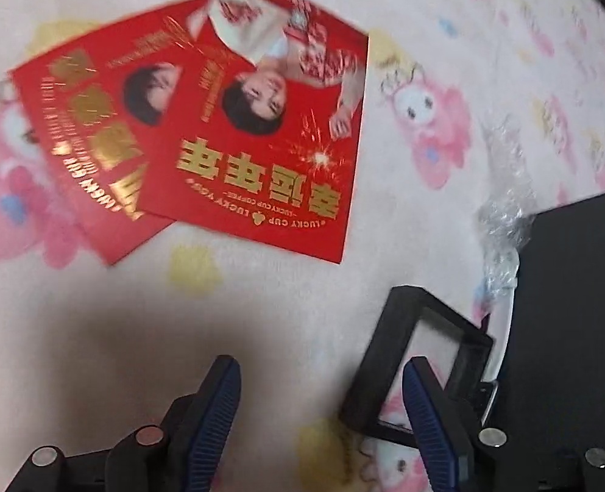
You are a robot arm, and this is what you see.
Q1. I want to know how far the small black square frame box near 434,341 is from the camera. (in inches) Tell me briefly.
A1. Approximately 7.1 inches.

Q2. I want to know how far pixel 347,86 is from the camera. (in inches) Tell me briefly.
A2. Approximately 7.0 inches.

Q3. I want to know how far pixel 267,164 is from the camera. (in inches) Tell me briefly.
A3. Approximately 5.8 inches.

